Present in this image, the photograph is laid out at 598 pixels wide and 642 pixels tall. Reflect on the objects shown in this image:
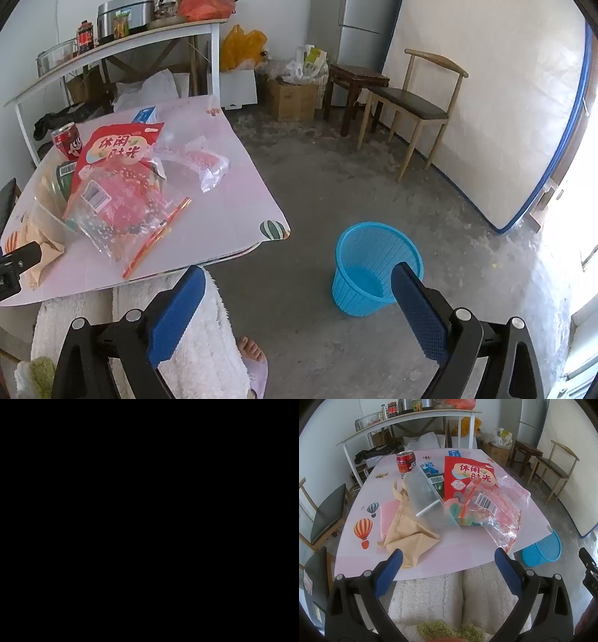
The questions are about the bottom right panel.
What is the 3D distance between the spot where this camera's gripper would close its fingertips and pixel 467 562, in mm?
84

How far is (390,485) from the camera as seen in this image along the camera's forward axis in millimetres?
347

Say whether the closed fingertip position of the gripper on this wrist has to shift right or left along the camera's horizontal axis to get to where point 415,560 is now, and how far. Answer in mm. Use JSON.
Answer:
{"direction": "left", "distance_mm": 60}

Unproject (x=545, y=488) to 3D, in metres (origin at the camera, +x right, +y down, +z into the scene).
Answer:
(1.373, -0.418, 1.152)

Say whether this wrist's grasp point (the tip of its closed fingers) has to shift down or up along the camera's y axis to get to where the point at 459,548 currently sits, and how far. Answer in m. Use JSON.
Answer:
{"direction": "down", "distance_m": 0.023}

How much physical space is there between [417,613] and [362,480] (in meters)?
1.764

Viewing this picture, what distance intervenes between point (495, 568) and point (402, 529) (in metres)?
0.197

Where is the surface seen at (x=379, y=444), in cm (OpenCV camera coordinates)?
(-97.0, -101.1, 112.1)

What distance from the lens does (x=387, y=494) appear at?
12.46 inches

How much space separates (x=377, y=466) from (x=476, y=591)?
69.0cm

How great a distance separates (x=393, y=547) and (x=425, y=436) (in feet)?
4.474

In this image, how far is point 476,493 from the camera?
0.680ft

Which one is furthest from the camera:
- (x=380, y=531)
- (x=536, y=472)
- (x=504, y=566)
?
(x=536, y=472)

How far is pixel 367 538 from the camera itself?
219 mm

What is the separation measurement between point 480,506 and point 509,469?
1.578 metres

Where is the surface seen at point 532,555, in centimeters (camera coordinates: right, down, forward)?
(48.6, 22.1, 51.2)

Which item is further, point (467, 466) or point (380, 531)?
point (467, 466)

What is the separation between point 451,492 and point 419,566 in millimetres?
155

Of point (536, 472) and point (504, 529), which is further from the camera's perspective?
point (536, 472)

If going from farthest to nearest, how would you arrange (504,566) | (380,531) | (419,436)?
(419,436) → (380,531) → (504,566)

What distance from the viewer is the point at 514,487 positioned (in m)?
0.250

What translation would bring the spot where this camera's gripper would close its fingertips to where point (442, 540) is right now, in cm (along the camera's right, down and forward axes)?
(-1.2, 0.9, 9.1)

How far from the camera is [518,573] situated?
0.213 feet

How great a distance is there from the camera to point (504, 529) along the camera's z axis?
19.4 cm

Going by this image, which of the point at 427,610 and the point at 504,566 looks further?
the point at 427,610

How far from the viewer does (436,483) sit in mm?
233

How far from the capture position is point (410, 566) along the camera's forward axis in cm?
18.4
